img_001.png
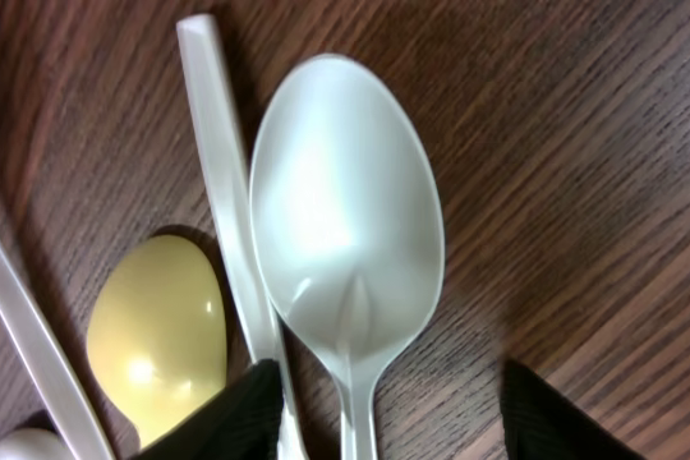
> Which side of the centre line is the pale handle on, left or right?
Left.
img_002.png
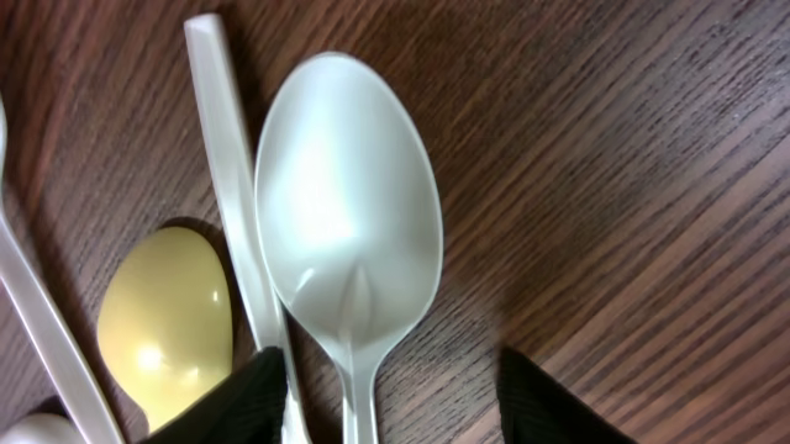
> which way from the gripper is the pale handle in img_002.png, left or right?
Left.
